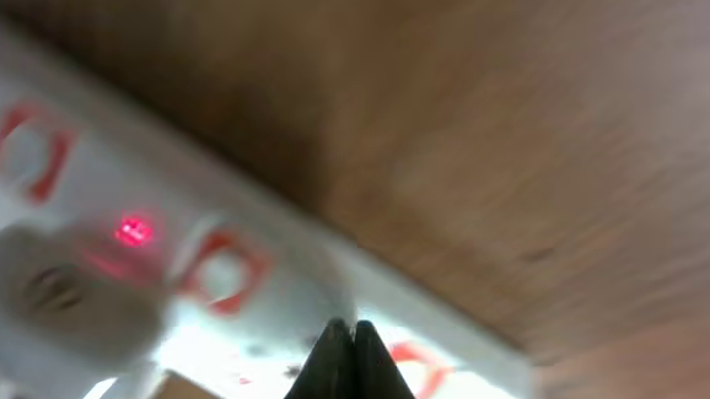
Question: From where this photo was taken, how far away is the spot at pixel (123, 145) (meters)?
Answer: 0.097 m

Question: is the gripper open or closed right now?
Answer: it looks closed, with the two dark tips together.

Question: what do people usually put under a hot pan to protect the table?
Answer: a trivet

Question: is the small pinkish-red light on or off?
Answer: it's on

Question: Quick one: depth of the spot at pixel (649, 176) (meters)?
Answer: 0.085 m

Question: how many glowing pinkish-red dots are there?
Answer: just one

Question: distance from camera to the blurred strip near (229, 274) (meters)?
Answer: 0.102 m

